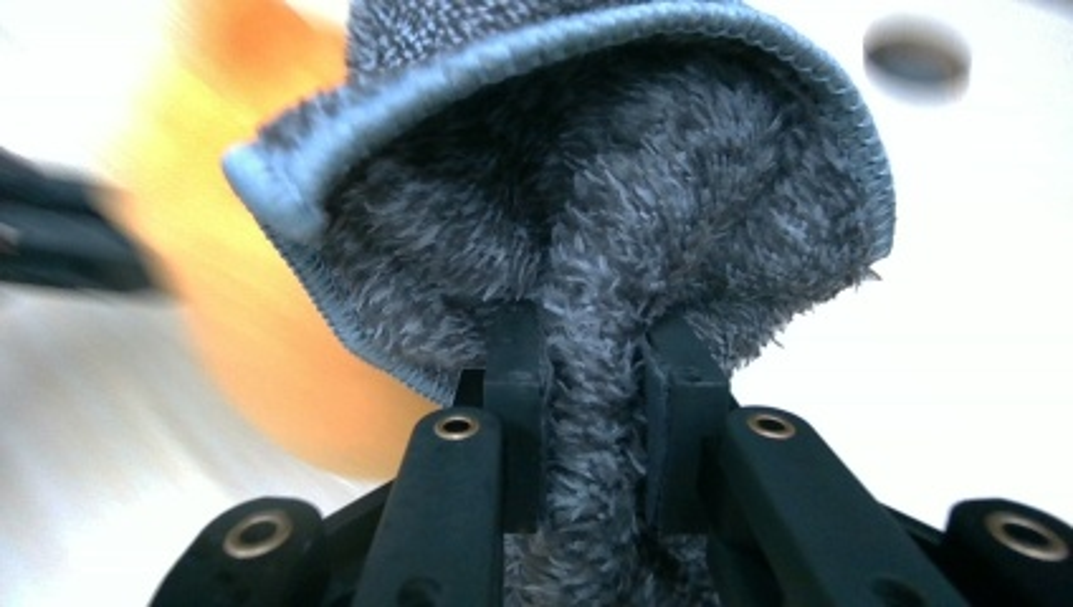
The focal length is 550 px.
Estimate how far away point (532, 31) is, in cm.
7.2
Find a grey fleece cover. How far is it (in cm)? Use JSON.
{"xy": [606, 158], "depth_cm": 8.6}
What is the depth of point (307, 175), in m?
0.072
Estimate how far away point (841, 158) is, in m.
0.087
